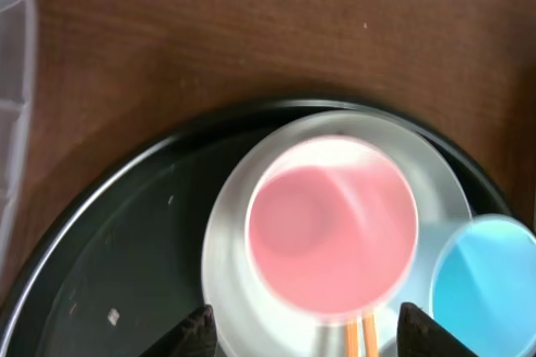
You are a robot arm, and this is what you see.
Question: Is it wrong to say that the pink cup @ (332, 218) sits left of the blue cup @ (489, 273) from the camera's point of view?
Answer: no

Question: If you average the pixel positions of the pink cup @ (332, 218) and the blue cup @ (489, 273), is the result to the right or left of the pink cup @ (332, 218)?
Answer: right

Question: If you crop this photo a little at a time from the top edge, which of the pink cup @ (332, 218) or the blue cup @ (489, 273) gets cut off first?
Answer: the pink cup

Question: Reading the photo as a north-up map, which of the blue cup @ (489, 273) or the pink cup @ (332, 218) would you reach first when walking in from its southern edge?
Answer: the blue cup

